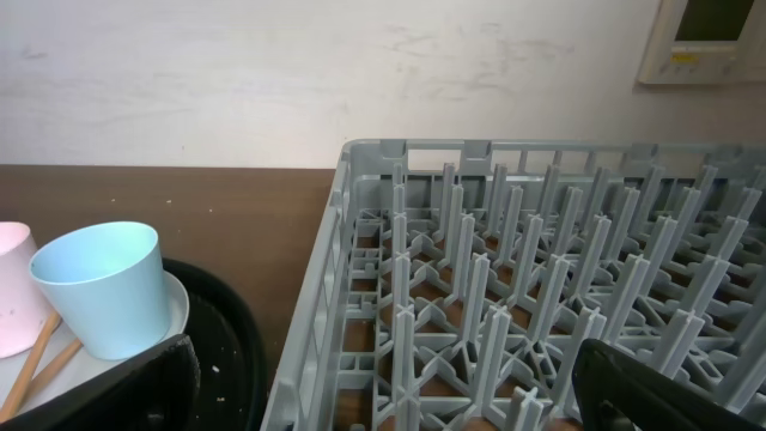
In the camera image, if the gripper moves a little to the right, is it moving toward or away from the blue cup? away from
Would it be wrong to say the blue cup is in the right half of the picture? yes
